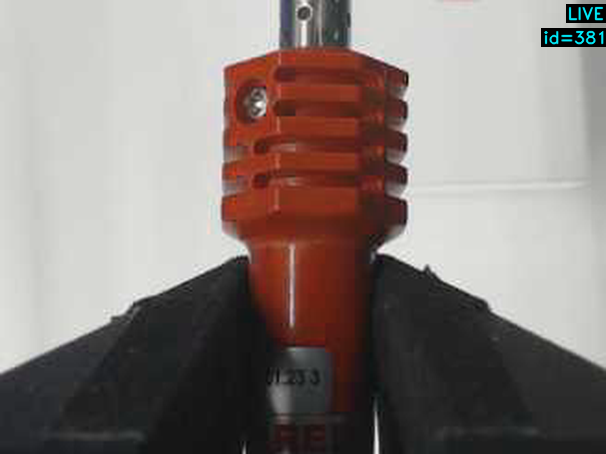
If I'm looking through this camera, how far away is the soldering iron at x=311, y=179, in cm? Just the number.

14.9

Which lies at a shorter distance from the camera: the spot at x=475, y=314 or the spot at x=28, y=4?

spot at x=475, y=314

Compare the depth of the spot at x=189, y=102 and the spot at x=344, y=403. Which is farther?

spot at x=189, y=102

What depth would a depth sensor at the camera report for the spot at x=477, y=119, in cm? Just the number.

26.6

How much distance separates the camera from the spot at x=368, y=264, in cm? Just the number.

15.2

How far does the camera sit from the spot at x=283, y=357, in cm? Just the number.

14.7

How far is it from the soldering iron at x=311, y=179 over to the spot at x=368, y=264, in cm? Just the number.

1.3

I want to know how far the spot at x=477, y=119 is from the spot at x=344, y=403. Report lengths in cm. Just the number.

13.2

